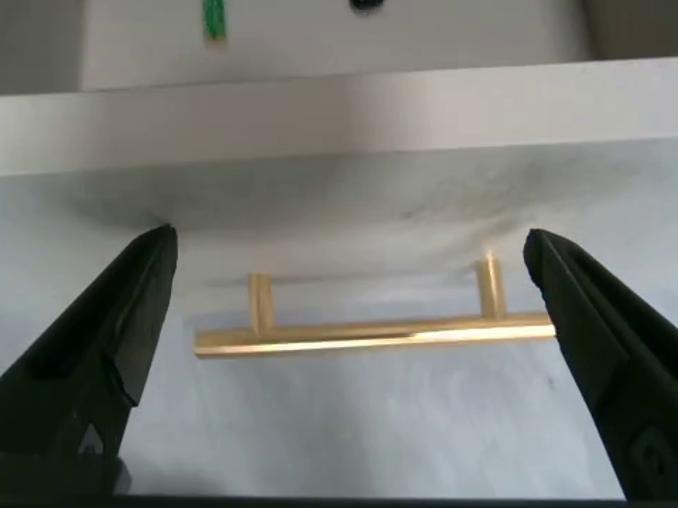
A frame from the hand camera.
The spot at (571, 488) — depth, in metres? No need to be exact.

0.57

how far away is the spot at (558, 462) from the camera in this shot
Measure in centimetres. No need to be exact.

59

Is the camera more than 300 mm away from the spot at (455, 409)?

yes

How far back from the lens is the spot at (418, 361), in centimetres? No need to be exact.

60

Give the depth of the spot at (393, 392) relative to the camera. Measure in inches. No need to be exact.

23

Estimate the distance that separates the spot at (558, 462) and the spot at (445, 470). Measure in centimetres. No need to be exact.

14

